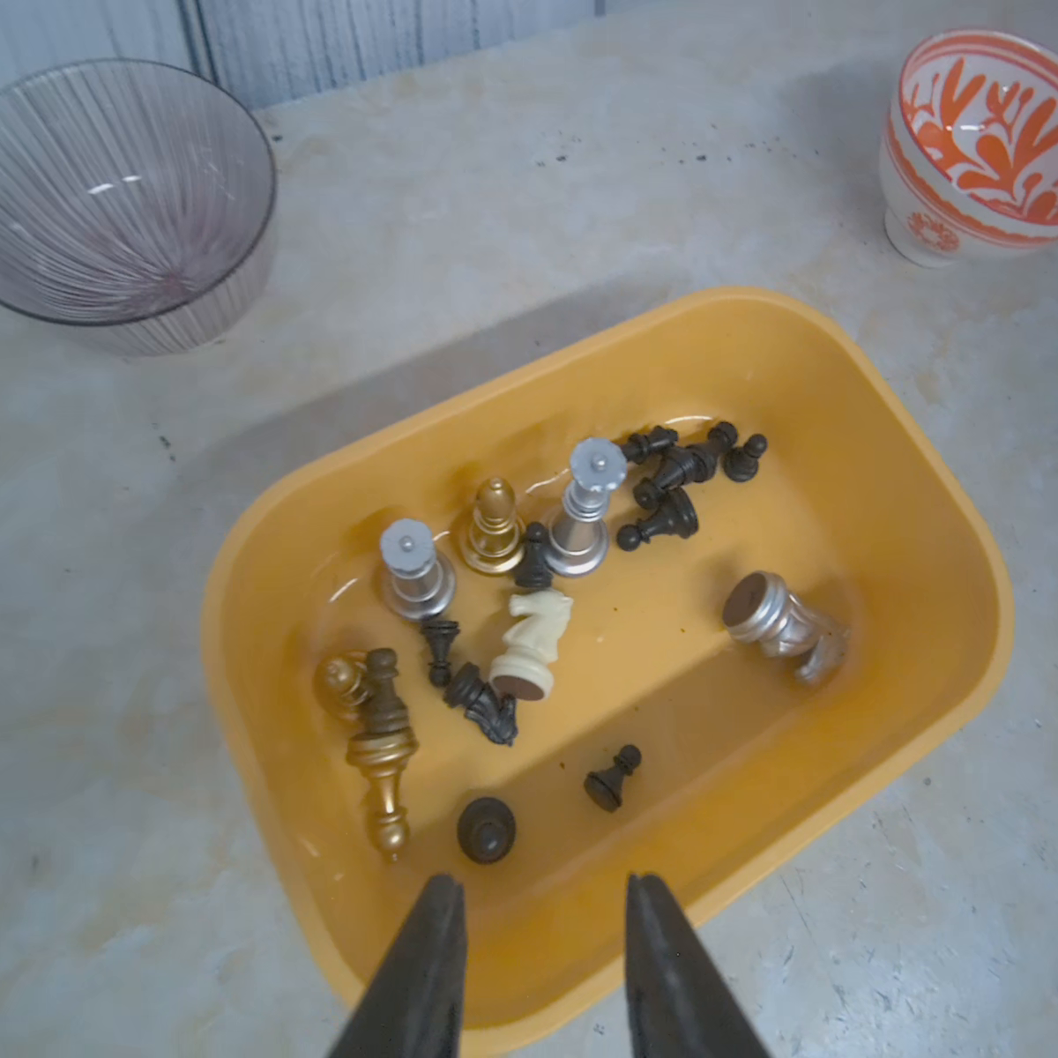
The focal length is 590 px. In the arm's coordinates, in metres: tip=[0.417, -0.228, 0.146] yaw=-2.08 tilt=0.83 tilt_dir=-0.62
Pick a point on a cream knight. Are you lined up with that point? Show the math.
Cream knight: at (532, 640)
Going straight down, the gripper lands at: (483, 832)
Error right in the image ≈ 0.017 m
Error up in the image ≈ 0.062 m
Image right, in the arm's axes = (cos(yaw), sin(yaw)) = (cos(-2.08), sin(-2.08)) = (-0.487, -0.873)
Image up, in the arm's axes = (-sin(yaw), cos(yaw)) = (0.873, -0.487)
Move = error right × image right + error up × image up = 0.017 × (-0.487, -0.873) + 0.062 × (0.873, -0.487) = (0.046, -0.045) m
Target = tip + move = (0.417, -0.228) + (0.046, -0.045) = (0.463, -0.273) m
Length of the move = √(0.046² + (-0.045)²) = 0.064 m
Lined up (within 0.02 m)? 0.064 ≥ 0.02, so no
